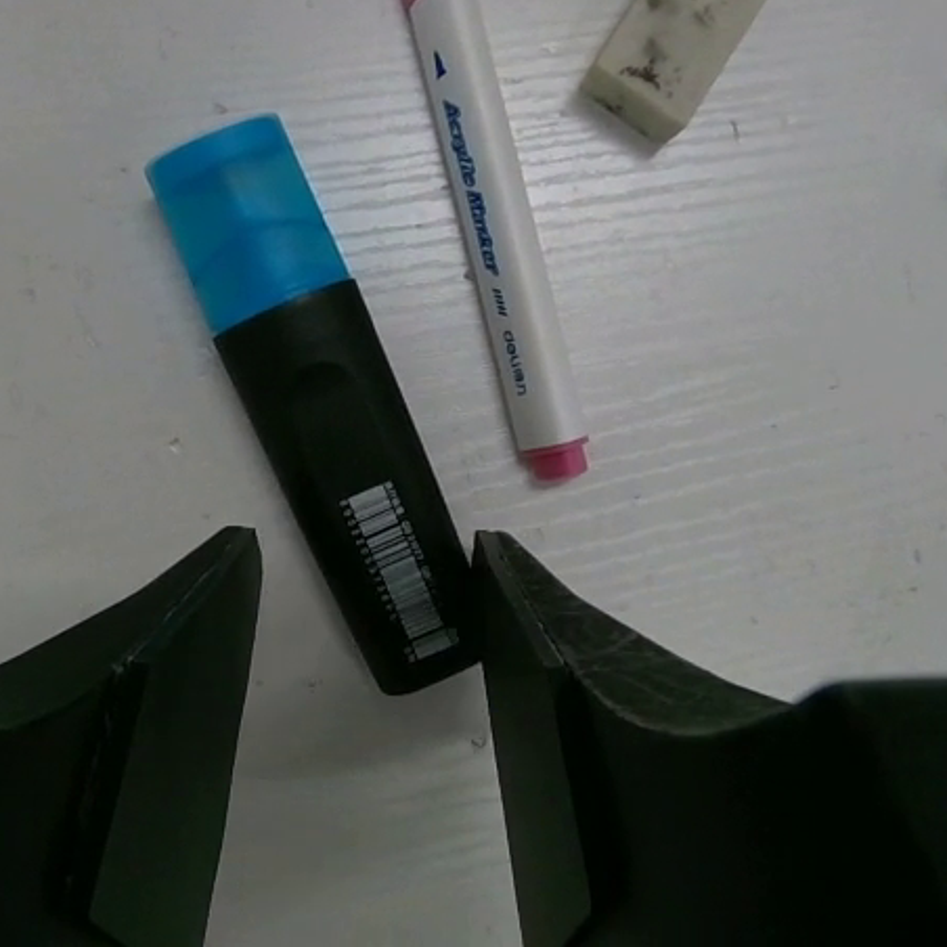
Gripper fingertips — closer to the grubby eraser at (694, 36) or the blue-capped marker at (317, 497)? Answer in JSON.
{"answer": "blue-capped marker"}

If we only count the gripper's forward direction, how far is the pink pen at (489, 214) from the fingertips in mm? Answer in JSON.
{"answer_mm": 46}

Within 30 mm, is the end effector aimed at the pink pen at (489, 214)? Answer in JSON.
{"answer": false}

